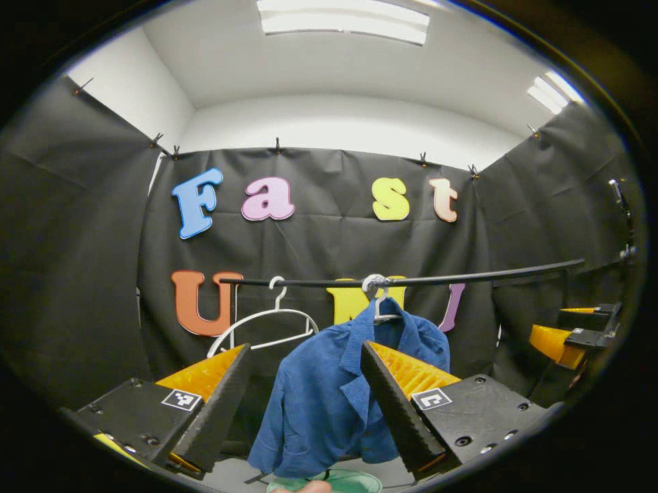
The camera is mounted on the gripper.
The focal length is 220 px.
[INFO] depth to the blue shirt located at (325, 390) (cm): 29.1
[INFO] the blue shirt located at (325, 390) to the spot at (292, 161) straight line (cm): 96.4
[INFO] true distance the spot at (298, 146) to the spot at (408, 403) (cm): 116.6
[INFO] the spot at (216, 107) depth (cm): 160.9
[INFO] the spot at (292, 161) z distance from camera (cm): 91.8
[INFO] the spot at (253, 333) depth value (cm): 69.0
[INFO] viewer distance to the spot at (330, 341) (cm): 33.0
